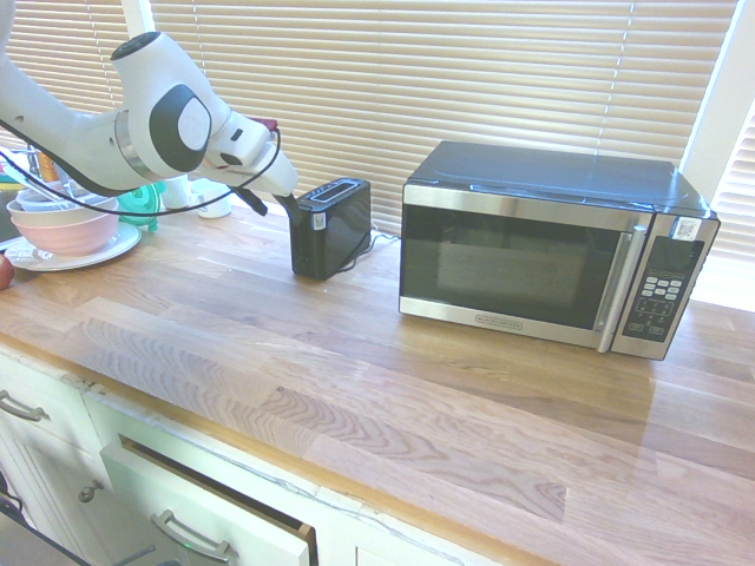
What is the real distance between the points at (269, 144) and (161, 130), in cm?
16.8
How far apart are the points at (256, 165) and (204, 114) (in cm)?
9.9
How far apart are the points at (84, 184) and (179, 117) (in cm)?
15.7
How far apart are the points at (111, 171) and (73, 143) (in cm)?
4.9
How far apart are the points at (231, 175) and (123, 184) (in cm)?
18.2
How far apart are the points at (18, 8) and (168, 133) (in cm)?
16.2
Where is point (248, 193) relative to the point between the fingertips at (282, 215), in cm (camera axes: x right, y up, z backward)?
-5.4, 3.3, 2.5
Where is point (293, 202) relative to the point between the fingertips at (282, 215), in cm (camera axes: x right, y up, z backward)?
3.1, 1.2, 6.4
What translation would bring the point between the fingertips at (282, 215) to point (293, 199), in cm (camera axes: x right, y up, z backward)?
3.1, 1.5, 6.6
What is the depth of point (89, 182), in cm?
56.9
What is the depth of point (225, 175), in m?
0.737
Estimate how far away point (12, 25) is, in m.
0.387
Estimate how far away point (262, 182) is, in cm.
69.9
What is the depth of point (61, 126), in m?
0.528
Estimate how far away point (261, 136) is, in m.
0.640
